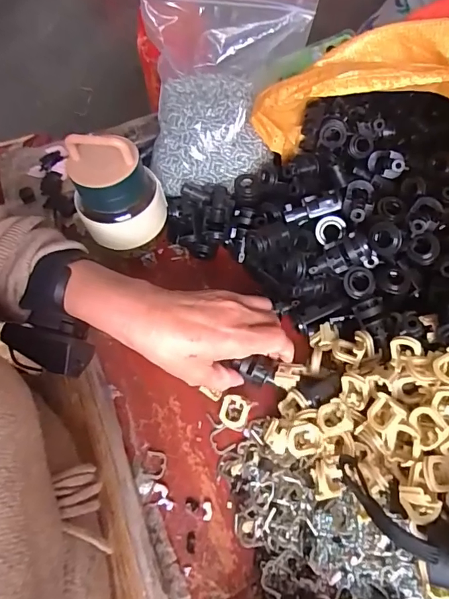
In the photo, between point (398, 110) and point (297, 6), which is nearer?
point (297, 6)

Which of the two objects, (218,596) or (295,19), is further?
(295,19)

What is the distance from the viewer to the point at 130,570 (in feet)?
1.09

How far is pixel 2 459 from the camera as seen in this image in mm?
223

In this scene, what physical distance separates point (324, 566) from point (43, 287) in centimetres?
27.6

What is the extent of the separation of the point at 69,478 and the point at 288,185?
0.934ft

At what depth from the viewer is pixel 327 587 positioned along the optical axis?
0.32 meters

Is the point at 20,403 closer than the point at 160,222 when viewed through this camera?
Yes

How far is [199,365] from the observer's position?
13.00 inches

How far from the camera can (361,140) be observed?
43.3 cm

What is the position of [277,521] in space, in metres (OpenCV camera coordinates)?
(0.039, 0.155, 0.338)

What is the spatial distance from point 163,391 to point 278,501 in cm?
12.6

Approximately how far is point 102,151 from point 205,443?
25.6cm

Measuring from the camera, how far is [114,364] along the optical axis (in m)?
0.41

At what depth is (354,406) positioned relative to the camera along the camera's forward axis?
343 millimetres

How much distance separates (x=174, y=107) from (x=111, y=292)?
0.20 metres

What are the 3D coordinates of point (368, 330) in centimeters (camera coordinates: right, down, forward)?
(11.8, 2.4, 36.1)

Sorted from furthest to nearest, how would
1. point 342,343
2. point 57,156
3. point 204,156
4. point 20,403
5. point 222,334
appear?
point 57,156
point 204,156
point 342,343
point 222,334
point 20,403

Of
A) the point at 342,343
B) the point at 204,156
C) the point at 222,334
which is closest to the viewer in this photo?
the point at 222,334

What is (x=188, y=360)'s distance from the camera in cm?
32.7

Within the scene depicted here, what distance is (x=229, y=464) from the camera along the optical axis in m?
0.36

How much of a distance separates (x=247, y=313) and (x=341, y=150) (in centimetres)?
23.0

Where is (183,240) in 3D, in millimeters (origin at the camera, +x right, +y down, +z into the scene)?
(-38, -59, 421)
